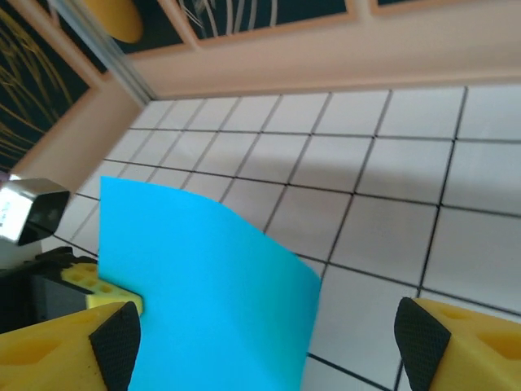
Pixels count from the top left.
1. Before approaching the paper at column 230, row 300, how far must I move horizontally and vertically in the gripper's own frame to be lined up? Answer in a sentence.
Move the gripper 2.3 centimeters to the left and 9.1 centimeters down.
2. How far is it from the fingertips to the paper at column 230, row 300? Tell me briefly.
My estimate: 13.8 centimeters.
